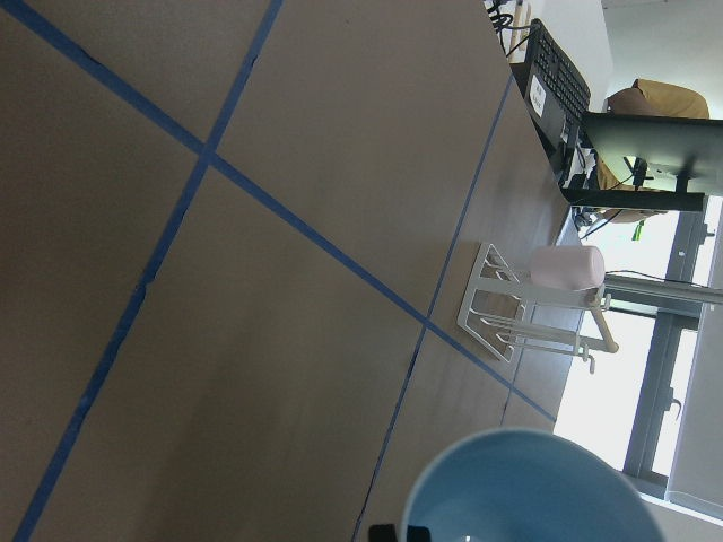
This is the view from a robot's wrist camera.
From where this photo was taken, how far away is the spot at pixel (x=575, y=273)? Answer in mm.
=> 717
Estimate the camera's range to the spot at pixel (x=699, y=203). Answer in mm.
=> 1082
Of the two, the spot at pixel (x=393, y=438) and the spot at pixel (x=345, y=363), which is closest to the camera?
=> spot at pixel (x=345, y=363)
